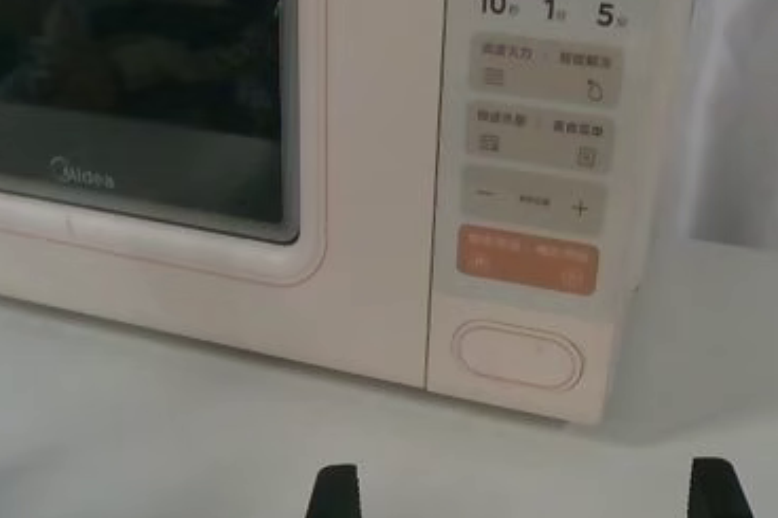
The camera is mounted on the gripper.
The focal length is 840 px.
### Looking at this photo, what's the depth of the Midea logo?
Options: 0.782 m | 0.397 m | 1.539 m
0.397 m

### Please estimate the real-world length of the button @ (516, 354), taking its longest visible dimension.
Options: 0.027 m | 0.057 m
0.057 m

### Estimate how far from the lens the button @ (516, 354) is.
Options: 0.362 m | 0.676 m
0.362 m

